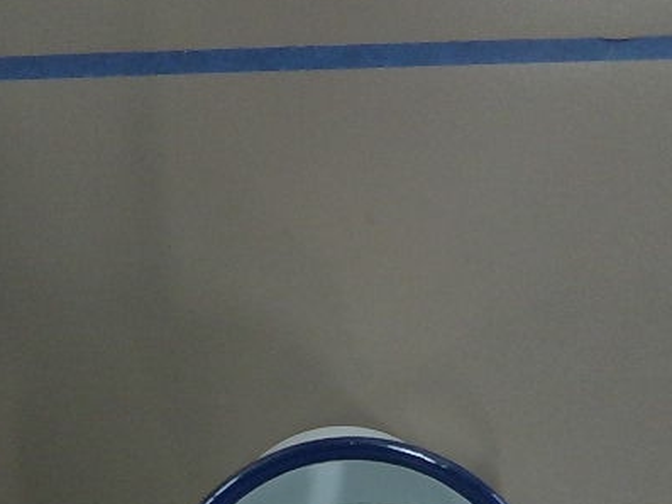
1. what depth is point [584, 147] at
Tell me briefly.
Depth: 32.0 cm.
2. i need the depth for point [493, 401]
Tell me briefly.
30.7 cm from the camera.
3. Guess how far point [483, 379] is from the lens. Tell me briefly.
Roughly 30.8 cm.
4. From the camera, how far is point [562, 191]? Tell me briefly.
It's 31.7 cm away.
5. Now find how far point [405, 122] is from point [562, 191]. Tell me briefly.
Around 6.8 cm, point to point.
